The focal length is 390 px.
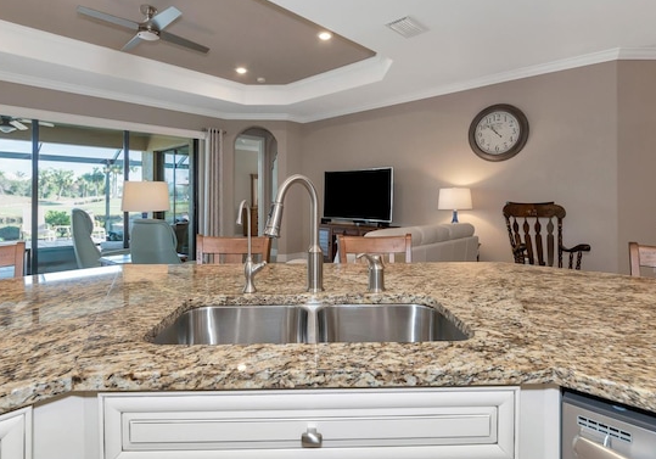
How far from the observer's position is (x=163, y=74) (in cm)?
474

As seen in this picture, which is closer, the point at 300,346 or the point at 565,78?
the point at 300,346

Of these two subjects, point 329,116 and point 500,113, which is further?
point 329,116

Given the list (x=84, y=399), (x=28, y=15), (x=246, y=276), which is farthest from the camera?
(x=28, y=15)

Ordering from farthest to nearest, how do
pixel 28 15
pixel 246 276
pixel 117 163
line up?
pixel 117 163 > pixel 28 15 > pixel 246 276

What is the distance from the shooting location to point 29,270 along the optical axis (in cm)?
469

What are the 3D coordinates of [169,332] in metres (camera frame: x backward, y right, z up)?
(-1.02, -0.42, -0.27)

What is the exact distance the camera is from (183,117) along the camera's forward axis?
5764 millimetres

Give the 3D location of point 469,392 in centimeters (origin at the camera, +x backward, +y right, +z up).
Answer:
(-71, 25, -29)

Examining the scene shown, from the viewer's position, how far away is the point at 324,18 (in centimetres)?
299

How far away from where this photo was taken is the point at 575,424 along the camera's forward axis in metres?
0.70

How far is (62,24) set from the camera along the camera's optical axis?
11.8ft

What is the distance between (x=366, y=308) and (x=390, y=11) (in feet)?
8.31

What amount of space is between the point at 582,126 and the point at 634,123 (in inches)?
15.6

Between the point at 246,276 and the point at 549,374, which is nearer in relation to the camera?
the point at 549,374

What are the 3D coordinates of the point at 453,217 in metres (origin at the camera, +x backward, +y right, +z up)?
(-4.67, 1.47, 0.15)

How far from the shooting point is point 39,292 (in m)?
1.22

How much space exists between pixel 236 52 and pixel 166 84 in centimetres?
112

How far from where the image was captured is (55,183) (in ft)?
16.7

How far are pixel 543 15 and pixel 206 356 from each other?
136 inches

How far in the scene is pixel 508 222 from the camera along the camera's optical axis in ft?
13.0

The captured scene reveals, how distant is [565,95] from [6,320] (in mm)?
4639

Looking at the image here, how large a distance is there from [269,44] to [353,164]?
2.33 metres
